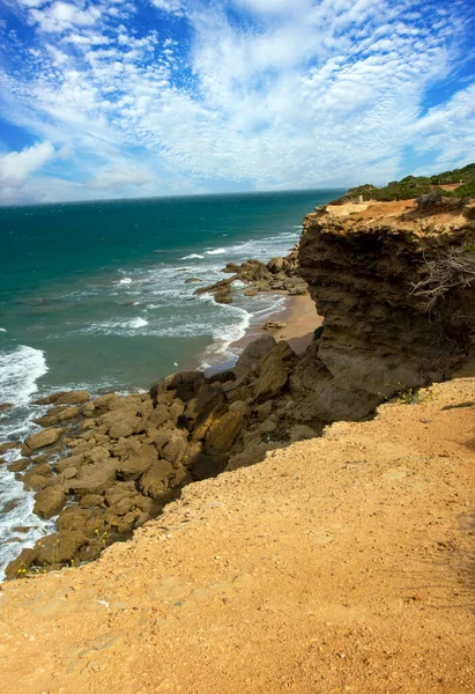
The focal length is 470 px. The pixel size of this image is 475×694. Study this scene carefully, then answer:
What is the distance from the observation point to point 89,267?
63.3 metres

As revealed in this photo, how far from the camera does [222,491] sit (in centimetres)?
902

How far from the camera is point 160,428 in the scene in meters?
20.9

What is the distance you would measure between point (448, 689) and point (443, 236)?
12.2 meters

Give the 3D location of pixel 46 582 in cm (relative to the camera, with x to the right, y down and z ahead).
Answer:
(-259, 319, 643)

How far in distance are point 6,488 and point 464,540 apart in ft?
56.2

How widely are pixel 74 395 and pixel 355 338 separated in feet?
50.2

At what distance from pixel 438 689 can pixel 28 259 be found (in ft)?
253

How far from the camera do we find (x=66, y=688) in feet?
14.9

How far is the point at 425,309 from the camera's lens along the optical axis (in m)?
14.2

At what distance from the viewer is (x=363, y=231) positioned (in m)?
15.8

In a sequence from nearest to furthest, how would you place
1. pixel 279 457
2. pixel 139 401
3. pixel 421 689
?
pixel 421 689, pixel 279 457, pixel 139 401

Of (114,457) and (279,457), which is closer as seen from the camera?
(279,457)

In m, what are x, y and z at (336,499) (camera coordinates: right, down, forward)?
(1.62, 2.47, 7.71)

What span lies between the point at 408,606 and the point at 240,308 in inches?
1408

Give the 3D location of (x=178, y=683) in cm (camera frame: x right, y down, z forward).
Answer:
(-56, 320, 452)

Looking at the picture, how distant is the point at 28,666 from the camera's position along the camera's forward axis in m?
4.84

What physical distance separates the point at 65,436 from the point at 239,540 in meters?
16.9

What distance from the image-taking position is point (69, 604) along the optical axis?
5.87m

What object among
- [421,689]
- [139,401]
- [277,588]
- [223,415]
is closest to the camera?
[421,689]

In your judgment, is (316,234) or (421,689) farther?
(316,234)

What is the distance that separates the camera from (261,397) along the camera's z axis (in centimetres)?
1948

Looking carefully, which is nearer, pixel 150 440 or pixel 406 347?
pixel 406 347
